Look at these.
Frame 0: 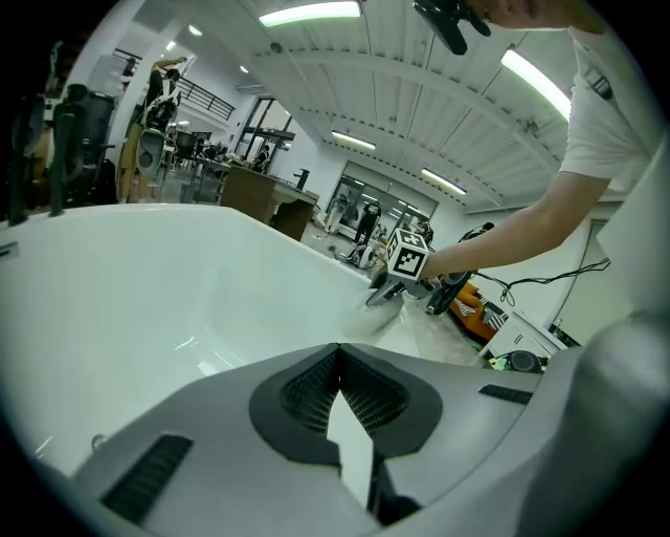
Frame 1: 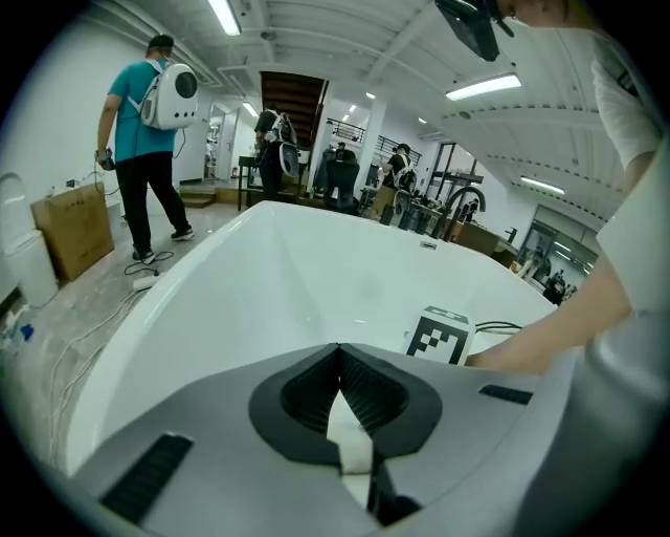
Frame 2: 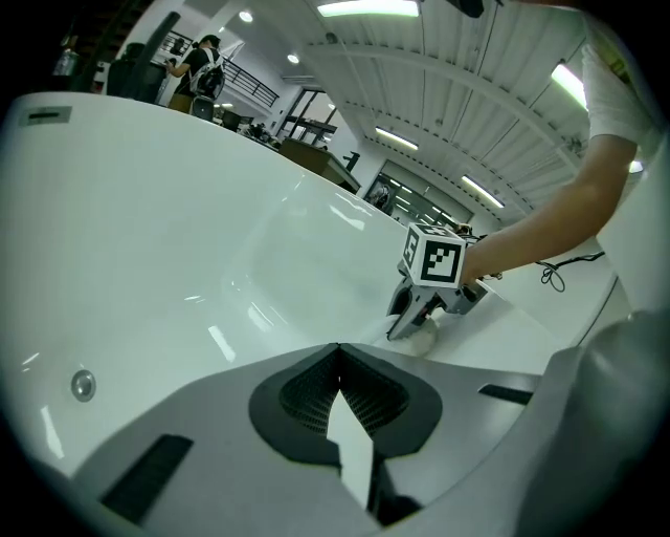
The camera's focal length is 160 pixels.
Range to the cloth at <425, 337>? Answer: roughly 0.24 m
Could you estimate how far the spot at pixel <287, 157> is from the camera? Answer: roughly 1.00 m
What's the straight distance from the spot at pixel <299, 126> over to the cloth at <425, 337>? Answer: roughly 8.93 m
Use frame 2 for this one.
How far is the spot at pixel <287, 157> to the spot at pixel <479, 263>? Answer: roughly 1.29 m
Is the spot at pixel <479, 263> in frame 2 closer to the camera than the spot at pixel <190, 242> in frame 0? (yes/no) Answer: yes
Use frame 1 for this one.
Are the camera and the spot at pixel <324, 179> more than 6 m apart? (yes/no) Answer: no
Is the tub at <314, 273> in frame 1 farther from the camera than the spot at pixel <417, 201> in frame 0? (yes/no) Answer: no
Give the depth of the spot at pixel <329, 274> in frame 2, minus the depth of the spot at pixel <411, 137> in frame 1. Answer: -6.36 m
